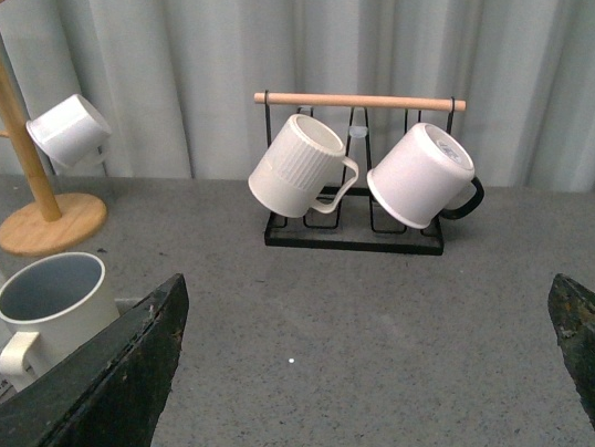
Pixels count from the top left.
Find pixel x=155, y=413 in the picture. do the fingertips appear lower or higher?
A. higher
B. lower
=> A. higher
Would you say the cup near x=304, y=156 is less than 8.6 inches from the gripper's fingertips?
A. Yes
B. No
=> B. No
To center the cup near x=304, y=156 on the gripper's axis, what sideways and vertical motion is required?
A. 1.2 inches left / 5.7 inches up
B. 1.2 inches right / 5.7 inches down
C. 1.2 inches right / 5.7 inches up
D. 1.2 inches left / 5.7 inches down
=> D. 1.2 inches left / 5.7 inches down
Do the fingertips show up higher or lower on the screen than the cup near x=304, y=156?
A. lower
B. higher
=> A. lower
